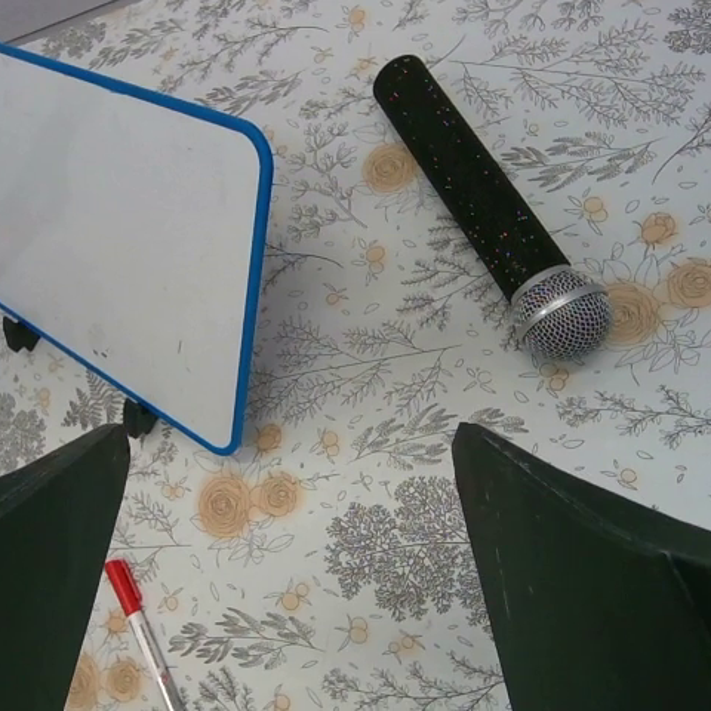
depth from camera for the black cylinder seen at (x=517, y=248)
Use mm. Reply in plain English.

The black cylinder seen at (x=517, y=248) is at a depth of 328 mm.

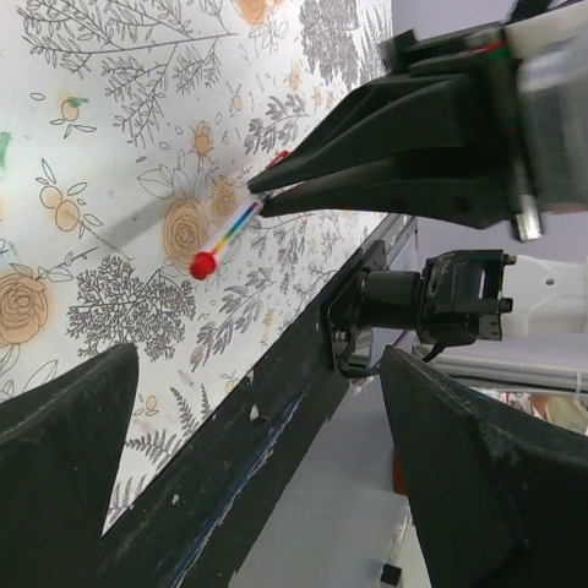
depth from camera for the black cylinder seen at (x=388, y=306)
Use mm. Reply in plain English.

The black cylinder seen at (x=388, y=306) is at a depth of 483 mm.

